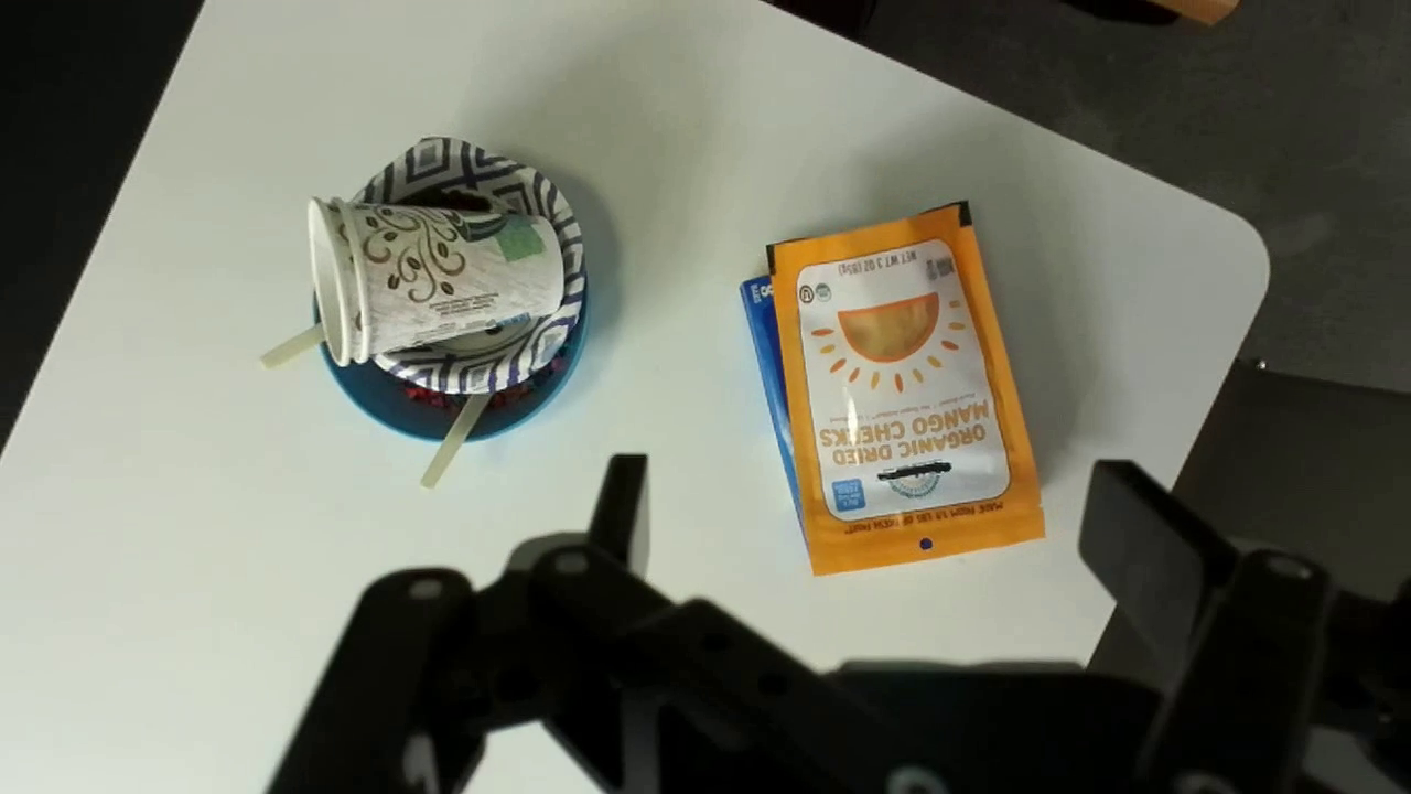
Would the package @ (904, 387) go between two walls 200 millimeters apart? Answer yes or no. Yes
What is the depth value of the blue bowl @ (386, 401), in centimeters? 50.4 centimeters
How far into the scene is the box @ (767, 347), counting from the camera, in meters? 0.524 meters
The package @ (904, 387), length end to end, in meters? 0.210 meters
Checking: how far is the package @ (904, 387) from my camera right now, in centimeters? 48.9 centimeters
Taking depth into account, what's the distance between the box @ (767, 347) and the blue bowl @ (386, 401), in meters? 0.242 meters
